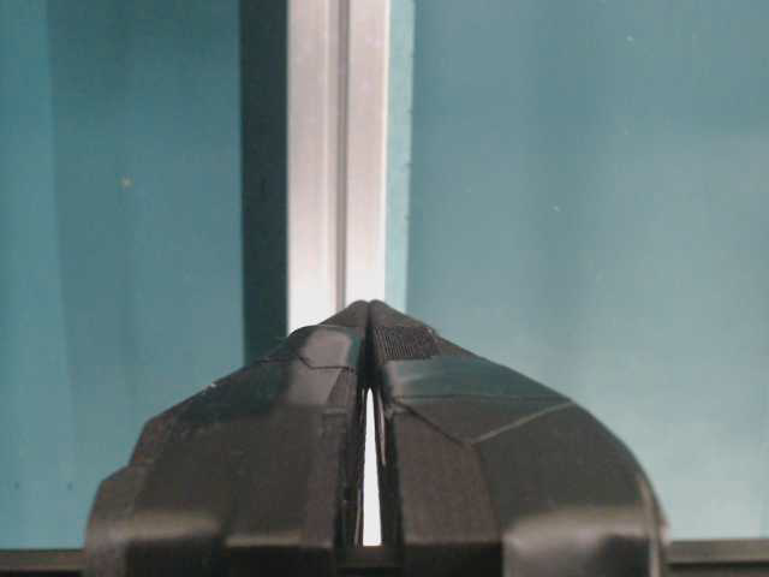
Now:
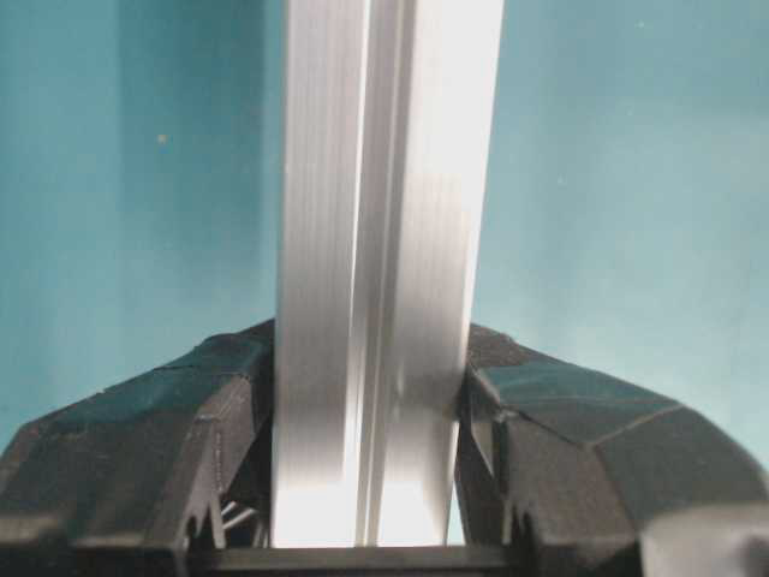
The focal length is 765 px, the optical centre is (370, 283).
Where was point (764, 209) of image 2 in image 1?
out of view
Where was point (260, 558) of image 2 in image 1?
on the gripper
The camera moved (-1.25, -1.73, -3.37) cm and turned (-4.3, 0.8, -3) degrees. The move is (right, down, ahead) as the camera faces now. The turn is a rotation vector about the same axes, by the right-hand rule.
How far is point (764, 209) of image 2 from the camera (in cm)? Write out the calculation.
Match in image 1: out of view, so can't triangulate
Estimated depth ≈ 25.4 cm
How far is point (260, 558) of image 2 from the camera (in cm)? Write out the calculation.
Match in image 1: it moves with the camera, so can't triangulate
Estimated depth ≈ 7.1 cm
